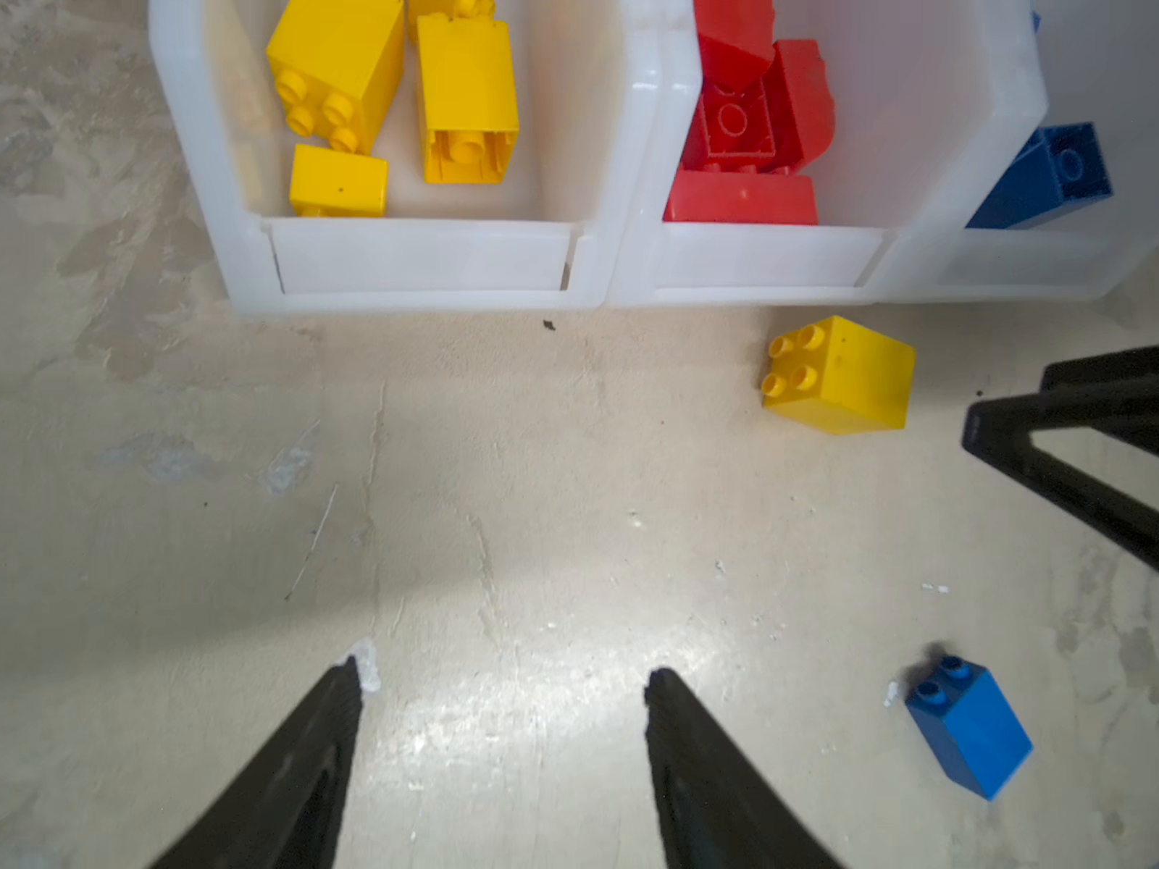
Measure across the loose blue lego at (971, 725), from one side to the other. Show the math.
True span ≈ 3.5 cm
Edge pixels: (931, 750), (1008, 703)
Span in the image = √((1008 - 931)² + (750 - 703)²) = 90 px
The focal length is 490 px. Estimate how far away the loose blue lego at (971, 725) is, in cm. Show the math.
Depth = focal length · true span / span in the image = 490 · 3.5 / 90 = 19.1 cm
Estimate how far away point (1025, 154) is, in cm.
19.8
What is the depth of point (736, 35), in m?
0.177
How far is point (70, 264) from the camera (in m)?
0.166
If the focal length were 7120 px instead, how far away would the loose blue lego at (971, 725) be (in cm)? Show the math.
Depth = focal length · true span / span in the image = 7120 · 3.5 / 90 = 276.9 cm
